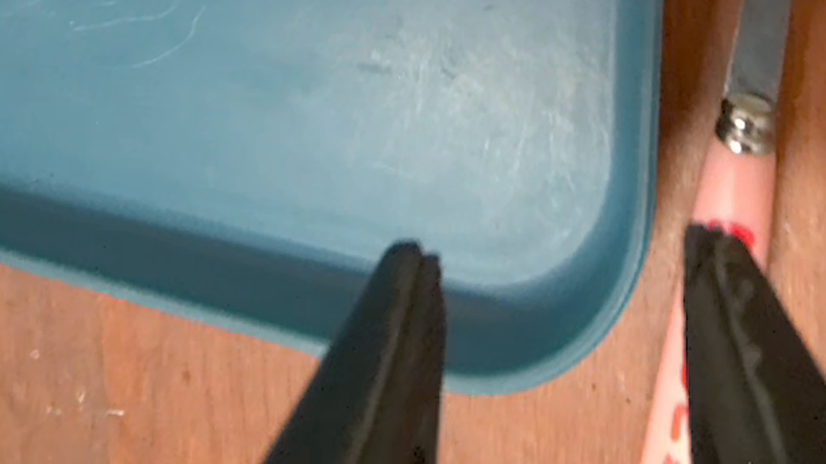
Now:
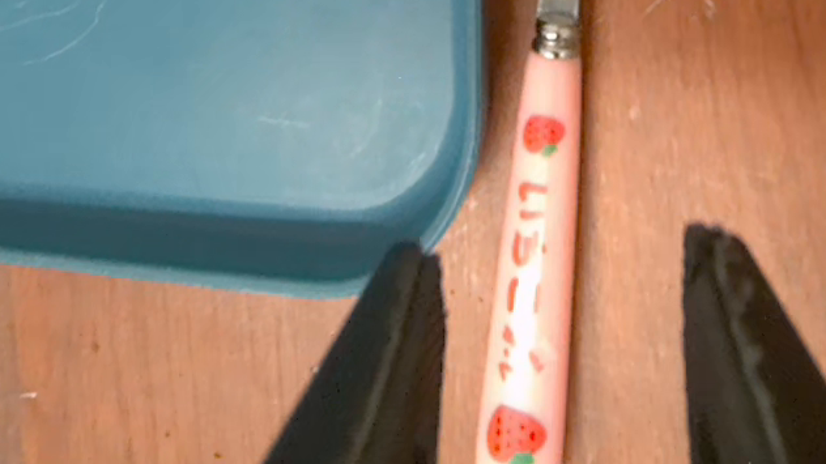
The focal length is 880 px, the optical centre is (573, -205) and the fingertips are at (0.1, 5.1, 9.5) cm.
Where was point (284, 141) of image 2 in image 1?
[402, 194]
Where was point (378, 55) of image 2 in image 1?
[521, 110]
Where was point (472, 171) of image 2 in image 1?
[638, 263]
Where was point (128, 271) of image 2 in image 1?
[224, 319]
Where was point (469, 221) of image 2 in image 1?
[626, 317]
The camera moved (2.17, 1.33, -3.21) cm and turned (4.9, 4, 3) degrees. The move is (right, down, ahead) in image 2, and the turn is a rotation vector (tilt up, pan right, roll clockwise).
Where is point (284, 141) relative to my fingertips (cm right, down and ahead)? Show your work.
Match in image 1: (402, 194)
Lens distortion: small
Without the rotation = (402, 194) rotated by (-4.9, -4, -3) degrees = (353, 307)
Shift in y = 307 - 141 = 166 px
Pixels from centre = 307 - (-205) = 512 px
Depth = (focal length * move down - pixels from centre * move ahead) / shift = (880 * 1.33 - 512 * (-3.21)) / 166 = (1170.4 - (-1643.52)) / 166 = 2813.92 / 166 = 17.0 cm
Right of the camera ≈ -5.5 cm
Down from the camera ≈ 6.2 cm
Offset = (right, down, depth) - fingertips = (-5.5, 6.2, 17.0) - (0.1, 5.1, 9.5) = (-5.6, 1.1, 7.5) cm
Between the fingers? no
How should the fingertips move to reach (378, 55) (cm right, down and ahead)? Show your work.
Match in image 1: (521, 110)
Lens distortion: small
Without the rotation = (521, 110) rotated by (-4.9, -4, -3) degrees = (475, 204)
Shift in y = 204 - 55 = 149 px
Pixels from centre = 204 - (-205) = 409 px
Depth = (focal length * move down - pixels from centre * move ahead) / shift = (880 * 1.33 - 409 * (-3.21)) / 149 = (1170.4 - (-1312.89)) / 149 = 2483.29 / 149 = 16.7 cm
Right of the camera ≈ -3.7 cm
Down from the camera ≈ 4.6 cm
Offset = (right, down, depth) - fingertips = (-3.7, 4.6, 16.7) - (0.1, 5.1, 9.5) = (-3.8, -0.5, 7.2) cm
Between the fingers? no
